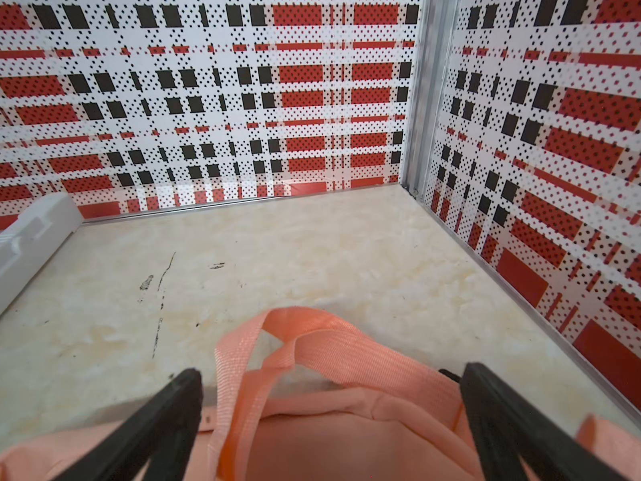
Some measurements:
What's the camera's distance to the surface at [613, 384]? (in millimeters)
244 mm
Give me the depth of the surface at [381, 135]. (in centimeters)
48.3 cm
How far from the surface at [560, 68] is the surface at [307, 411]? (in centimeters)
36.3 cm
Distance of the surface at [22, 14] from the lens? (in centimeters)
33.2 cm
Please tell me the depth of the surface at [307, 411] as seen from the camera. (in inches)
7.2 in
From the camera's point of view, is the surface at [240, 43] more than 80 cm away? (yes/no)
no
